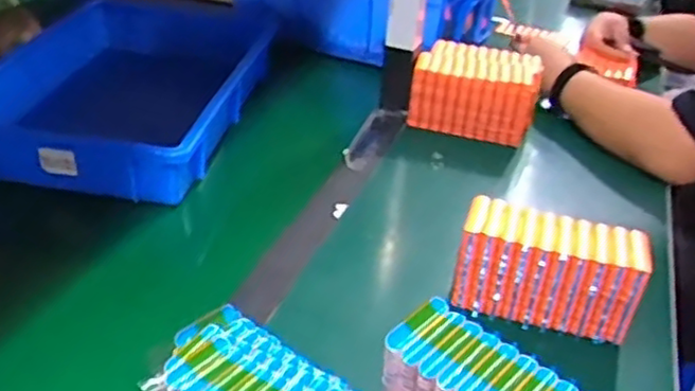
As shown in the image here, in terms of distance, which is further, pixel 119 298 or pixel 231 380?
pixel 119 298

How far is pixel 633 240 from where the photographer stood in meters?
0.651

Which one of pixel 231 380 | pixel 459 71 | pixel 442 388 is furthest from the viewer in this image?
pixel 459 71

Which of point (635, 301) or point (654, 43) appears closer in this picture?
point (635, 301)

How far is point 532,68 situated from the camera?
102.0 cm

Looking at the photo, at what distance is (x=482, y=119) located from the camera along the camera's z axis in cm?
98.8

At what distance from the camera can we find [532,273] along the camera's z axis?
0.634 meters

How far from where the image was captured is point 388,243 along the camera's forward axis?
79.0 cm

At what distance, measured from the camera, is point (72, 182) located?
79.0 centimetres

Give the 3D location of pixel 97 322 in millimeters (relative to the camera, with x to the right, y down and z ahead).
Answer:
(-266, 135, 772)

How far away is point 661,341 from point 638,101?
1.306 feet

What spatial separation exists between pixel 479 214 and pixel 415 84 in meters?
0.350

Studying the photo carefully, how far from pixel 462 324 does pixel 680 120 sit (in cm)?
55.3

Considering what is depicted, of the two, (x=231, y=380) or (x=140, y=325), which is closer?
(x=231, y=380)

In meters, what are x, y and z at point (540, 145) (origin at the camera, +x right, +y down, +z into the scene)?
(0.262, -0.068, 0.979)

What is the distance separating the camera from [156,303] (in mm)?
818

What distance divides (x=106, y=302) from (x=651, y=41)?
1.063 m

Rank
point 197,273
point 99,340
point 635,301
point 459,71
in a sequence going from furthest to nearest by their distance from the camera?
point 459,71 → point 197,273 → point 99,340 → point 635,301

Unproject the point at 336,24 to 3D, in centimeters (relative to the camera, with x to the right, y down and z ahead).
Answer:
(-1.8, -28.4, 120.1)

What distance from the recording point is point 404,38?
103.3cm

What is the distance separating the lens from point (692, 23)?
4.433ft

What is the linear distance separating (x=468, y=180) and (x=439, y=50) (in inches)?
8.70

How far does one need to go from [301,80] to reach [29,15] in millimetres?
1481
